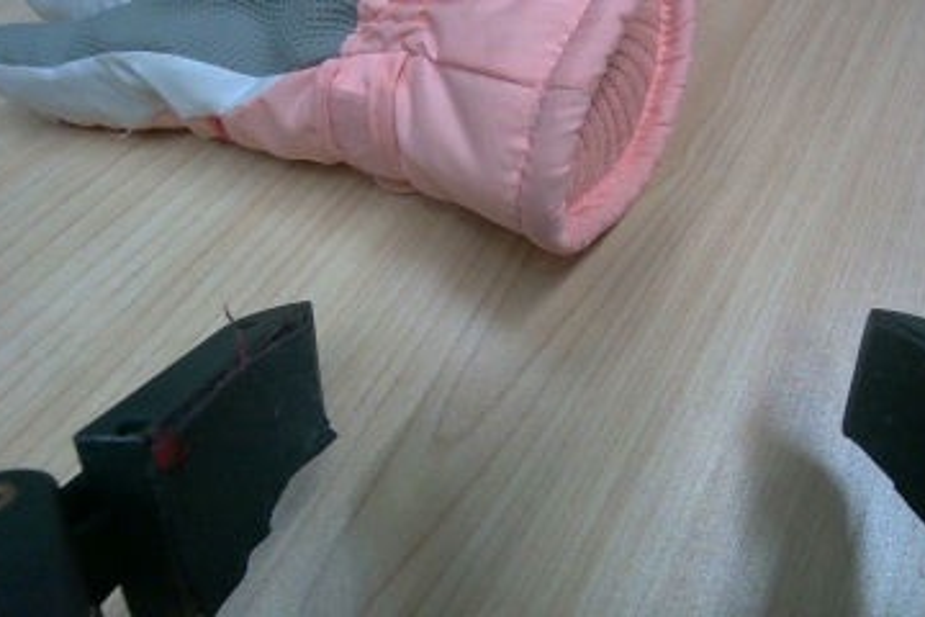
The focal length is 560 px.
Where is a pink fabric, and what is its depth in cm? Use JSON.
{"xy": [497, 101], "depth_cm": 10.1}
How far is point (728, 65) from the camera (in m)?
0.16
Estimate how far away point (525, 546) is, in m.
0.10
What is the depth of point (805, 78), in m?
0.15
